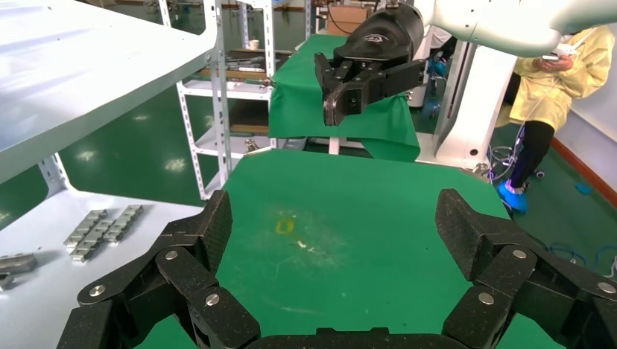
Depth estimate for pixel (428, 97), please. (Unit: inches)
146.5 inches
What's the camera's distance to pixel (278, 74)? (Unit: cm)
139.5 centimetres
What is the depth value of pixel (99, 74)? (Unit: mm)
447 millimetres
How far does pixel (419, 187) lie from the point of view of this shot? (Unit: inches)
28.8 inches
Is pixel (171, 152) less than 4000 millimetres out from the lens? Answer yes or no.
yes
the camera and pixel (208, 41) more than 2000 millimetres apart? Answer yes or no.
no
